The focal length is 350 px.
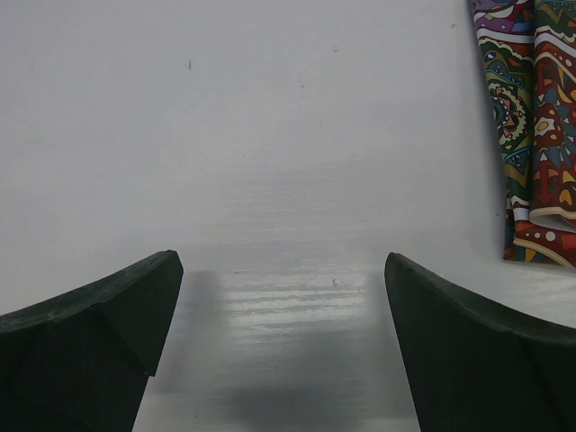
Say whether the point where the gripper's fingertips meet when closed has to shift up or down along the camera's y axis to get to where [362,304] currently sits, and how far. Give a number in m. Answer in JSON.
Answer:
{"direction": "down", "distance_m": 0.024}

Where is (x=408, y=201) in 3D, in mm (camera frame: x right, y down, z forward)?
(61, -10, 183)

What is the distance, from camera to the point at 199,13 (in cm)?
23.4

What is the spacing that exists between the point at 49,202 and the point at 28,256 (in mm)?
31

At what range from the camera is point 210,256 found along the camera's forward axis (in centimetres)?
17.9

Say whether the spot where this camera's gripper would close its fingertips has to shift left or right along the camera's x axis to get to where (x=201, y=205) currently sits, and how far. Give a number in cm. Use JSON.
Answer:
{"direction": "left", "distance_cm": 4.4}

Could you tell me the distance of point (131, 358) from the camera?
4.26 inches

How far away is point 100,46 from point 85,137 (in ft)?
0.227

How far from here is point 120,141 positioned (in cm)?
20.4

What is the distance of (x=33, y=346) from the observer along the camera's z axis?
0.223 feet

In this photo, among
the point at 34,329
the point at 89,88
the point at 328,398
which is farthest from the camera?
the point at 89,88

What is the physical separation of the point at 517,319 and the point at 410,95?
0.522 ft

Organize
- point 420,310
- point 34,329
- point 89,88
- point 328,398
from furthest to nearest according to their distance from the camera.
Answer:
point 89,88 > point 328,398 > point 420,310 > point 34,329

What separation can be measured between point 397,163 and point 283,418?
13.8cm

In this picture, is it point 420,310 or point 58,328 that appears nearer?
point 58,328

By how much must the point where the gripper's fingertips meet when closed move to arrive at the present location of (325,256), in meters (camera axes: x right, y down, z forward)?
(0.021, 0.002, 0.026)

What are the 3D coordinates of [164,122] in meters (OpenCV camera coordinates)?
(-0.075, -0.057, 0.207)

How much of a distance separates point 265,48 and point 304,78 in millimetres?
35

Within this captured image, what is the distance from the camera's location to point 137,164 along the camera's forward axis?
199 mm

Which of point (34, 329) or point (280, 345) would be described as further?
point (280, 345)

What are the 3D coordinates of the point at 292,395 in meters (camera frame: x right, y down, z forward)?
(0.000, 0.078, 0.156)

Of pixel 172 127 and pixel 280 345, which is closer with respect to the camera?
pixel 280 345

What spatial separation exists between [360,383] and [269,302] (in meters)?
0.055

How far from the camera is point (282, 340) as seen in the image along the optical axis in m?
0.164

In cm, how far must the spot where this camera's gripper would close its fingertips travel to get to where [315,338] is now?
4.5

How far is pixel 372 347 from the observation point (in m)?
0.161

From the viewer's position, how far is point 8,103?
0.715 feet
